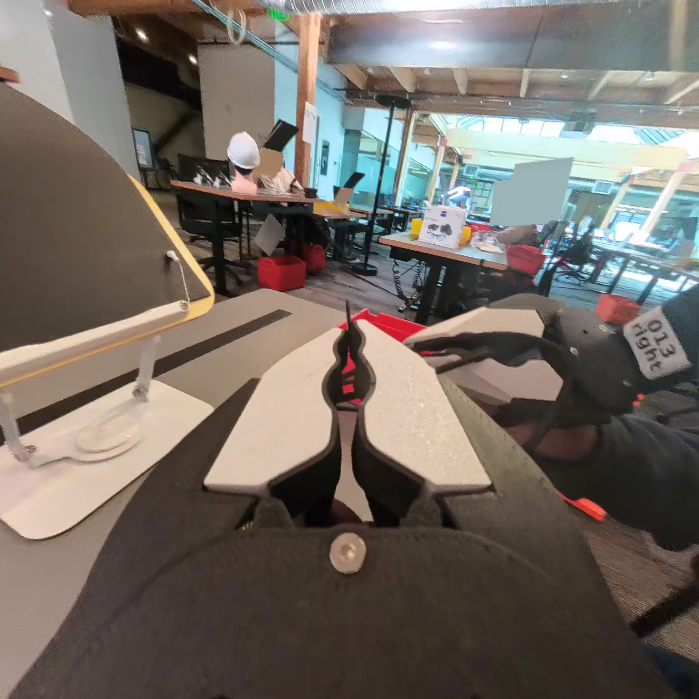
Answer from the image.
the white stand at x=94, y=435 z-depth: 38.2 cm.
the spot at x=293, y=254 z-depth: 359.7 cm.
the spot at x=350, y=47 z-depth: 373.4 cm.
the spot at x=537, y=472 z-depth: 6.6 cm.
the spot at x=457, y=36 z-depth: 322.6 cm.
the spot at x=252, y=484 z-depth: 6.3 cm.
